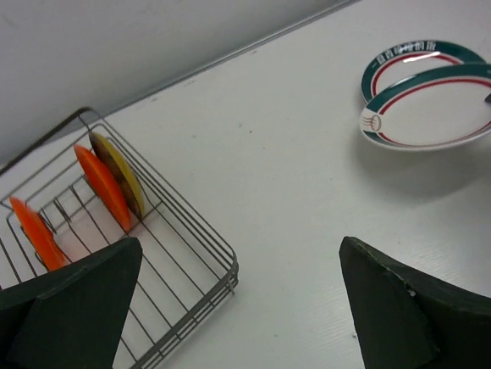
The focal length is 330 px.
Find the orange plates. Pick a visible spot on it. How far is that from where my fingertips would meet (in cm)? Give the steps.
Where the fingertips would meet: at (235, 240), depth ≈ 14.9 cm
Orange plates: at (33, 233), depth ≈ 43.1 cm
Forward = object depth − fingertip depth = 43.1 − 14.9 = 28.2 cm
Right of the fingertips ≈ -27.9 cm
Down from the fingertips ≈ 2.4 cm
Straight-line distance = √(forward² + right² + down²) = √(28.2² + (-27.9)² + 2.4²) = 39.7 cm
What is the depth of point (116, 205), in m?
0.448
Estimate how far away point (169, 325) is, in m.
0.447
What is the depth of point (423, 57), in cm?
57.8
